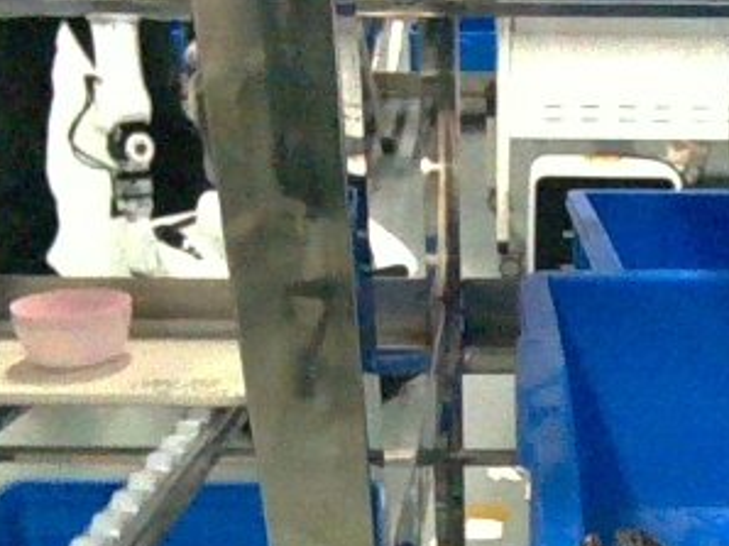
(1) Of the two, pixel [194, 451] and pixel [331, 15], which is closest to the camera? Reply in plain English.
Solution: Of the two, pixel [194, 451] and pixel [331, 15], the one nearest the camera is pixel [331, 15].
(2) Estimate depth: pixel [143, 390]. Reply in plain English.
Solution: In this image, the depth of pixel [143, 390] is roughly 38.9 in.
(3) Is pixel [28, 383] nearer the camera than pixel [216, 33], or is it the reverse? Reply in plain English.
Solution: Pixel [28, 383] and pixel [216, 33] differ in depth, and the closer of them is pixel [216, 33].
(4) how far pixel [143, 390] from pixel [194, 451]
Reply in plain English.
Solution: The straight-line distance between pixel [143, 390] and pixel [194, 451] is 5.8 in.
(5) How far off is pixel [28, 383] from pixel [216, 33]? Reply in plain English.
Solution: The Euclidean distance from pixel [216, 33] to pixel [28, 383] measures 31.5 in.
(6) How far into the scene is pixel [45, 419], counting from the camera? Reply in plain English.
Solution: Along the camera's viewing axis, pixel [45, 419] is 39.9 in out.
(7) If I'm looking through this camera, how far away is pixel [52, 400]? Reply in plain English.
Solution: The distance from the camera to pixel [52, 400] is 38.4 in.
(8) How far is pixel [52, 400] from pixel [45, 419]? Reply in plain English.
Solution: Taking depth into account, pixel [52, 400] and pixel [45, 419] are 1.8 in apart.
